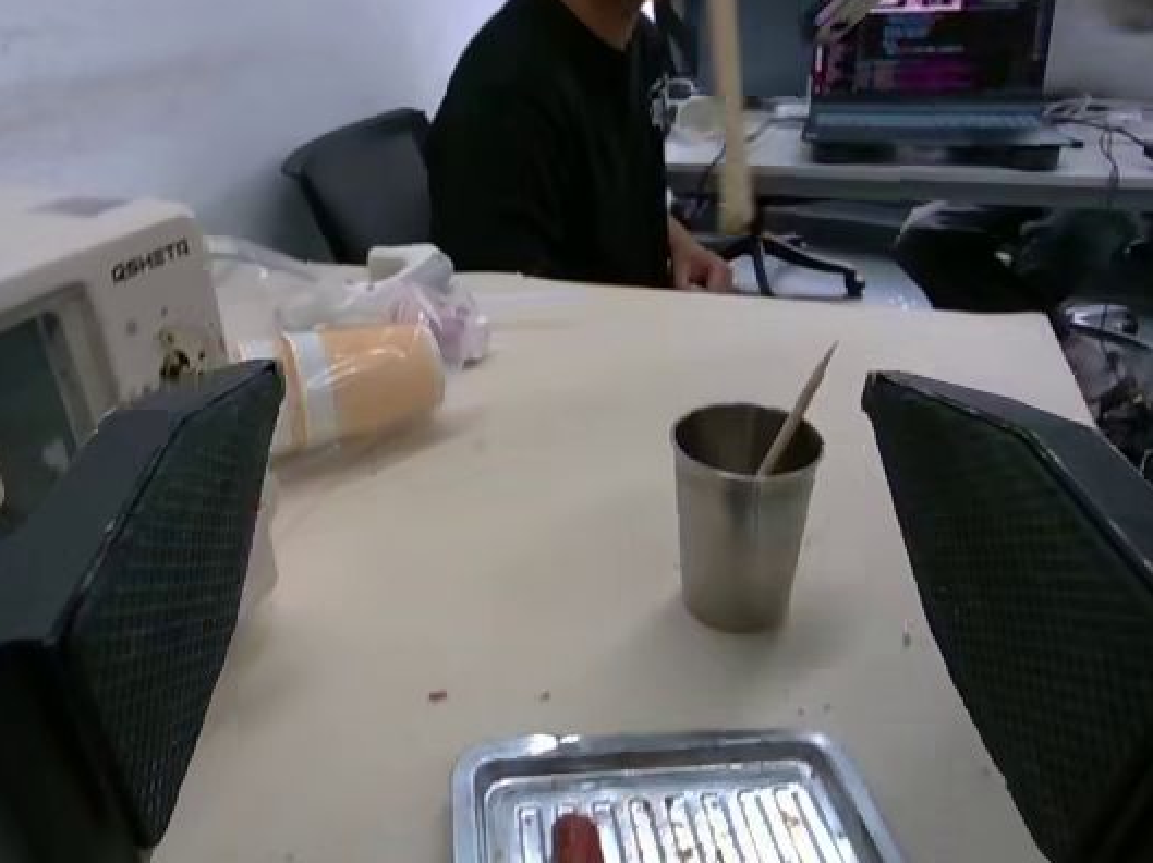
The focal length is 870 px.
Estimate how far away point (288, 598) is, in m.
0.40
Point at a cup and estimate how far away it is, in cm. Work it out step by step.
Pixel: (742, 519)
Edges: (747, 406), (747, 630)
Size in pixels = 630 - 406 = 224 px
Real size ≈ 9.6 cm
Depth = focal length * real size / size in pixels = 870 * 9.6 / 224 = 37.3 cm
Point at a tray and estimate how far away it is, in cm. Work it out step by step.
Pixel: (707, 796)
Edges: (454, 797), (868, 797)
Size in pixels = 868 - 454 = 414 px
Real size ≈ 13.6 cm
Depth = focal length * real size / size in pixels = 870 * 13.6 / 414 = 28.6 cm
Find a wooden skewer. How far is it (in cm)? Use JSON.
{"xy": [766, 469], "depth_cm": 36.6}
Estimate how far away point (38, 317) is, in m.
0.25
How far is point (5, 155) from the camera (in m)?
0.81
